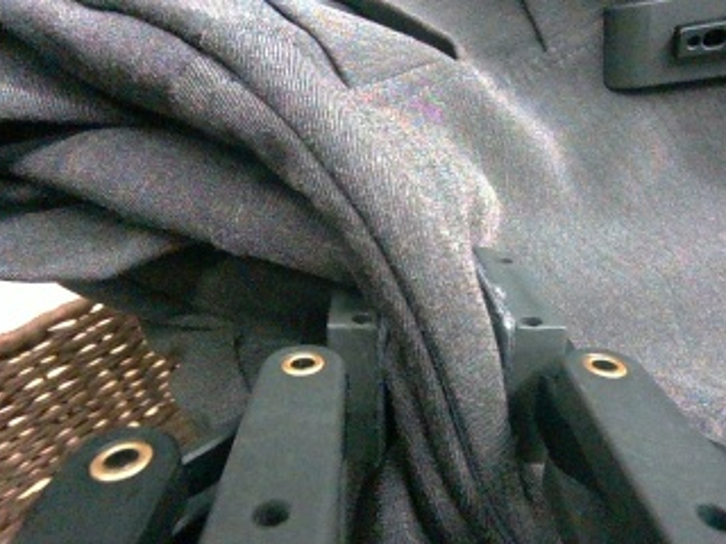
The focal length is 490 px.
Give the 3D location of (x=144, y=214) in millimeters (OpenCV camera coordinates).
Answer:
(-40, -11, 91)

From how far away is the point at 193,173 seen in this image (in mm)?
89

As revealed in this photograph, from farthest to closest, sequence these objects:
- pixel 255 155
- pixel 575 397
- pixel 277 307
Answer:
pixel 277 307 → pixel 255 155 → pixel 575 397

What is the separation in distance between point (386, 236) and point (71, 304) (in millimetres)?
218

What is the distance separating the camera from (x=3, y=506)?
0.262 metres

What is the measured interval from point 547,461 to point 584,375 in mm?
16

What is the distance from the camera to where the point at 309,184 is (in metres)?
0.075

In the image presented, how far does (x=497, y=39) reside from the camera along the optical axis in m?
0.163

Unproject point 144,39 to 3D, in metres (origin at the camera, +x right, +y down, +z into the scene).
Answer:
(-0.034, -0.037, 0.077)

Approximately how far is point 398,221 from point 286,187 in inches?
0.88

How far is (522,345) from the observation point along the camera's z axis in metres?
0.074

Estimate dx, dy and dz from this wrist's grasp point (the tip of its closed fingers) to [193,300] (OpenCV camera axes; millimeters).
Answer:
(-53, 0, 4)

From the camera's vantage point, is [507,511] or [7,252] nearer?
[507,511]

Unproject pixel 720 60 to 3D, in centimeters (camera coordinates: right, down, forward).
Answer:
(9.9, -5.9, 13.2)

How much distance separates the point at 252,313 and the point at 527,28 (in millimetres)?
131

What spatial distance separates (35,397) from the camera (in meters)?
0.245

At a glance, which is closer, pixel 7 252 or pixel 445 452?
pixel 445 452

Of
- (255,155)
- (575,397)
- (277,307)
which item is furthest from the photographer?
(277,307)

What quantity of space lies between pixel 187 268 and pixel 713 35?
0.494ft

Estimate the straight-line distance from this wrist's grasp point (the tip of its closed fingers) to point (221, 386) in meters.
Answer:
0.053

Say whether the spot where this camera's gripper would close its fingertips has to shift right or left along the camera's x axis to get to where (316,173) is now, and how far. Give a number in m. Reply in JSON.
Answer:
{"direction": "left", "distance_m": 0.021}

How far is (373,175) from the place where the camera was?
0.244 ft

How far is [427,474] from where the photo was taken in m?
0.075

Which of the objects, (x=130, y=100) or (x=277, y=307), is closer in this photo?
(x=130, y=100)

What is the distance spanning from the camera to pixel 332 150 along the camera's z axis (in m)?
0.074

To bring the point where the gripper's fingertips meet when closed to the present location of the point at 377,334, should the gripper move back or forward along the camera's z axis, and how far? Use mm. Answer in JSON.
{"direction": "back", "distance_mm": 37}

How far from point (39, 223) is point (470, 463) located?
97 mm
